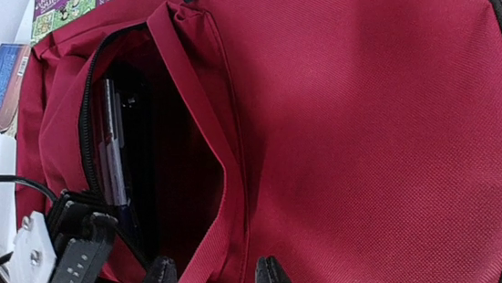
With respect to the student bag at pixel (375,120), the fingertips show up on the left side of the frame.
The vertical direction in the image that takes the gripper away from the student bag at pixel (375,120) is down.
